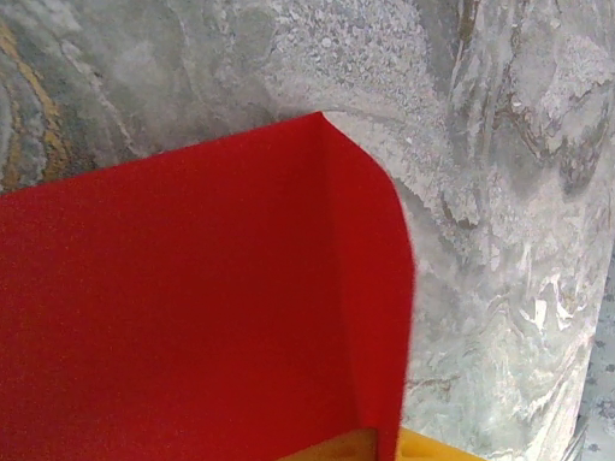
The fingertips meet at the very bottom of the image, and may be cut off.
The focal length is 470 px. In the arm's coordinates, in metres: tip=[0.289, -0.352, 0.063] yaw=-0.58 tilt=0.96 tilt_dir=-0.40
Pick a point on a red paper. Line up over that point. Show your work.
Red paper: pixel (196, 309)
Spot straight below the gripper: (240, 389)
Offset right in the image ≈ -0.010 m
Offset up in the image ≈ 0.024 m
Image right, in the arm's axes = (cos(yaw), sin(yaw)) = (cos(-0.58), sin(-0.58)) = (0.836, -0.548)
Image up, in the arm's axes = (-sin(yaw), cos(yaw)) = (0.548, 0.836)
Move = offset right · image right + offset up · image up = -0.010 · (0.836, -0.548) + 0.024 · (0.548, 0.836) = (0.005, 0.026) m
New position = tip + move = (0.289, -0.352) + (0.005, 0.026) = (0.294, -0.326) m
Length of the move = √(0.005² + 0.026²) = 0.026 m
Lined up already (within 0.02 m)? 0.026 ≥ 0.02, so no
